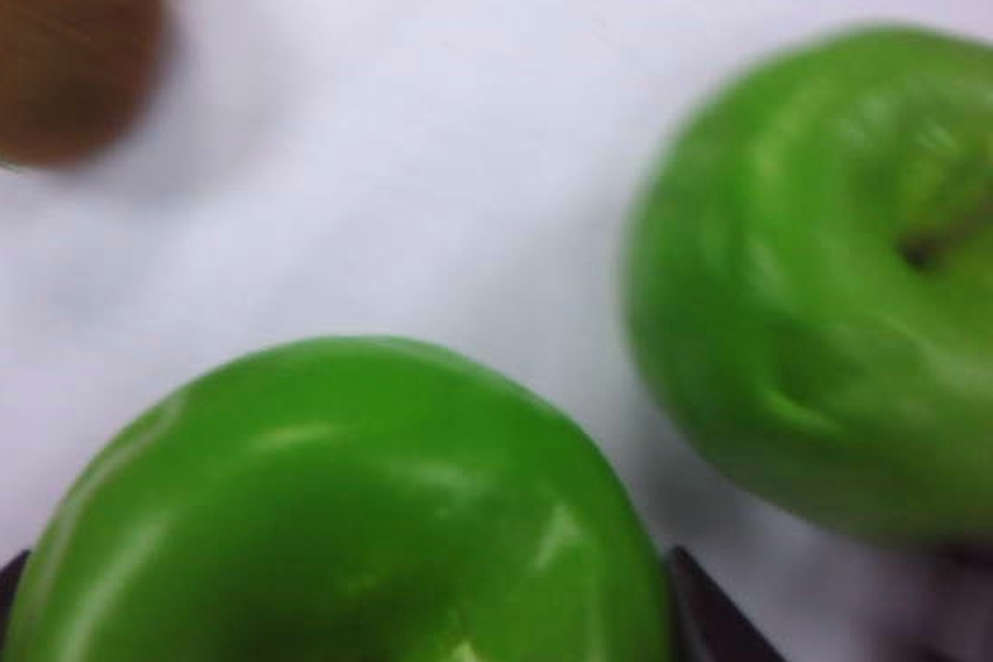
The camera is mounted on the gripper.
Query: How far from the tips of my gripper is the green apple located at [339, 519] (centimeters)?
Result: Around 1.7 cm
